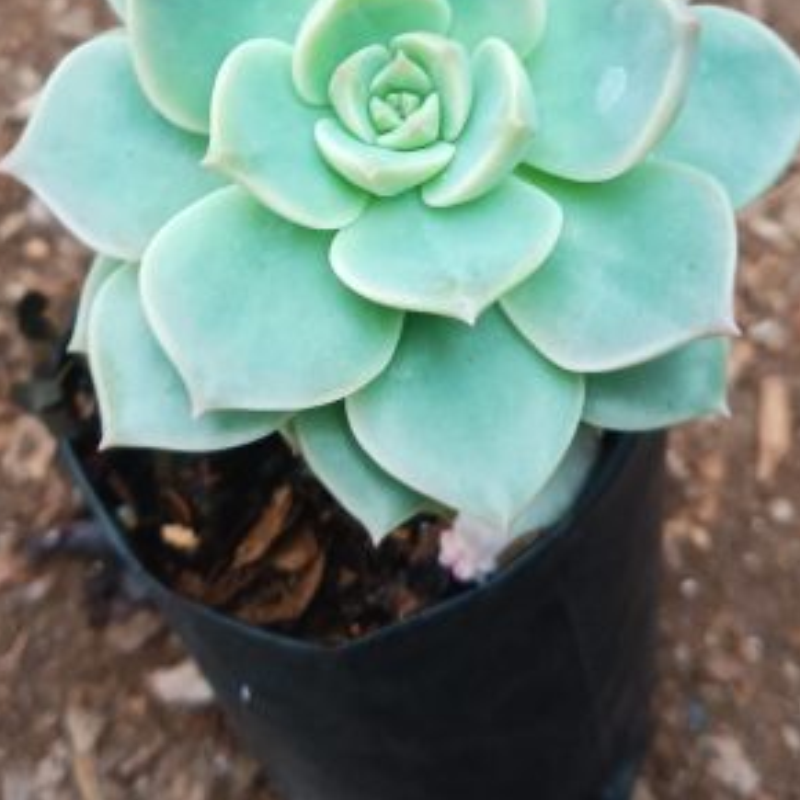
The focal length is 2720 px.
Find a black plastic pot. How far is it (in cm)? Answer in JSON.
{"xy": [459, 688], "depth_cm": 47.1}
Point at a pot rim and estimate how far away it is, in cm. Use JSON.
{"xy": [406, 624], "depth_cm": 44.6}
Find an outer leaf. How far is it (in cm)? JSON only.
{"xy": [257, 310], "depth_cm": 40.4}
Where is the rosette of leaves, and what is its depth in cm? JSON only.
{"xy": [406, 142], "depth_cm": 40.7}
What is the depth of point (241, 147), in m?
0.403
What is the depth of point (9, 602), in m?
0.573
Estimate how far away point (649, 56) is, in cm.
39.8
